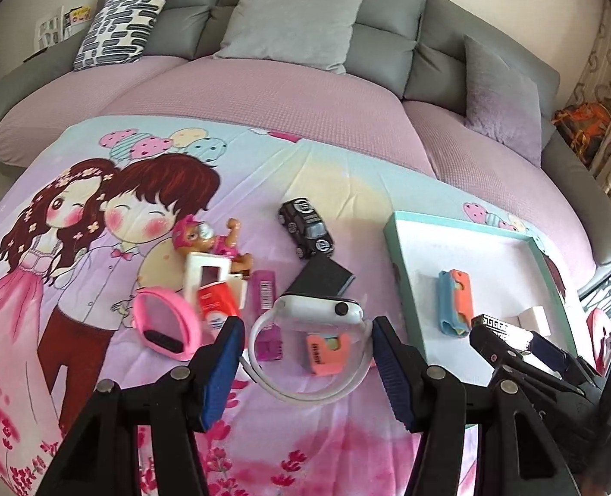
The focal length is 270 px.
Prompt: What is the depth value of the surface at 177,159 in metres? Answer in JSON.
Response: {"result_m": 0.301}

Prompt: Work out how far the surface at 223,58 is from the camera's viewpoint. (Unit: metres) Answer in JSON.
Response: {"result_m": 0.617}

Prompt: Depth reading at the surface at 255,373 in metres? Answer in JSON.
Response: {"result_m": 0.107}

